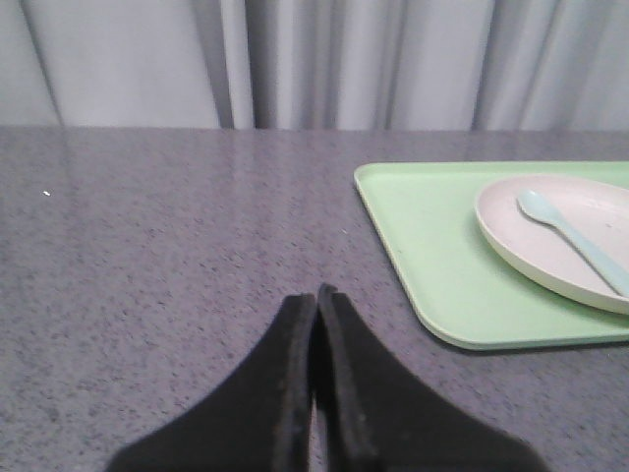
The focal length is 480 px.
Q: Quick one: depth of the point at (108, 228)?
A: About 16.5 inches.
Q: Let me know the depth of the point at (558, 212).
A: About 18.4 inches.
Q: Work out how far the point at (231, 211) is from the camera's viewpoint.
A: About 17.9 inches.
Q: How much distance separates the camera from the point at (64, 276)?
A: About 14.2 inches.
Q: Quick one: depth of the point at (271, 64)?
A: About 24.7 inches.
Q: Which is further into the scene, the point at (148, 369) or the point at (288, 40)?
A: The point at (288, 40).
